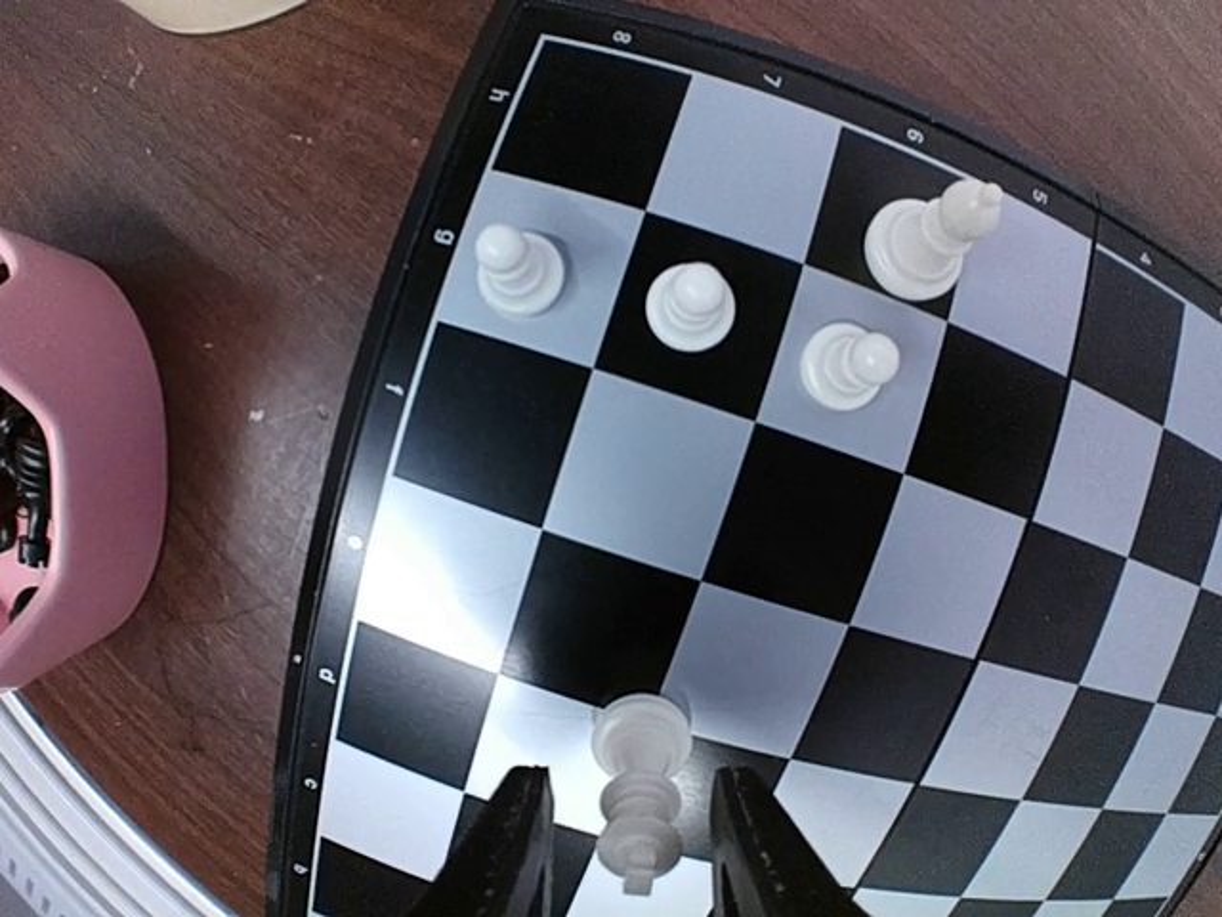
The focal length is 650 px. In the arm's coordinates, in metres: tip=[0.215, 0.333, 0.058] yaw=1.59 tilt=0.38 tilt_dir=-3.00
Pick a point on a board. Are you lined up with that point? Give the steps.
Board: pixel (930, 606)
Where the gripper would land: (631, 800)
Error right in the picture ≈ 0.059 m
Error up in the picture ≈ 0.021 m
Picture right, in the arm's axes = (cos(yaw), sin(yaw)) = (cos(1.59), sin(1.59)) = (-0.019, 1.000)
Picture up, in the arm's axes = (-sin(yaw), cos(yaw)) = (-1.000, -0.019)
Move = error right · picture right + error up · picture up = 0.059 · (-0.019, 1.000) + 0.021 · (-1.000, -0.019) = (-0.022, 0.059) m
Goal = tip + move = (0.215, 0.333) + (-0.022, 0.059) = (0.193, 0.392) m
Length of the move = √((-0.022)² + 0.059²) = 0.063 m
Lined up (within 0.02 m)? 0.063 ≥ 0.02, so no
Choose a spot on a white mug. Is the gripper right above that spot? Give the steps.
White mug: pixel (201, 23)
Where the gripper would land: (631, 800)
Error right in the picture ≈ -0.120 m
Error up in the picture ≈ 0.177 m
Picture right, in the arm's axes = (cos(yaw), sin(yaw)) = (cos(1.59), sin(1.59)) = (-0.019, 1.000)
Picture up, in the arm's axes = (-sin(yaw), cos(yaw)) = (-1.000, -0.019)
Move = error right · picture right + error up · picture up = -0.120 · (-0.019, 1.000) + 0.177 · (-1.000, -0.019) = (-0.175, -0.123) m
Goal = tip + move = (0.215, 0.333) + (-0.175, -0.123) = (0.040, 0.210) m
Length of the move = √((-0.175)² + (-0.123)²) = 0.214 m
Lined up (within 0.02 m)? 0.214 ≥ 0.02, so no
